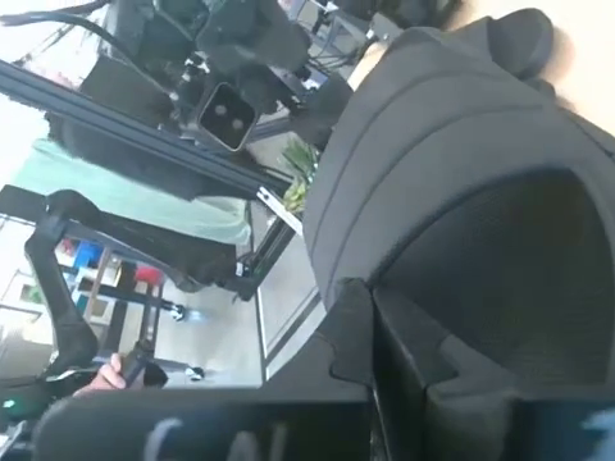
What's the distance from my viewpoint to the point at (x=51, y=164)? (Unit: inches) Around 124.6 in.
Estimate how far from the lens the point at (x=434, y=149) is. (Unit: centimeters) Around 11.2 cm.
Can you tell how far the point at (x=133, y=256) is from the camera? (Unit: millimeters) Around 821 mm.
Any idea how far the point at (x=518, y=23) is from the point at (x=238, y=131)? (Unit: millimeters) Around 323 mm.
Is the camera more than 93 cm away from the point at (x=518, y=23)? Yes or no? No.
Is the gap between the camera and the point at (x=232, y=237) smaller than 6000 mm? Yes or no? Yes.
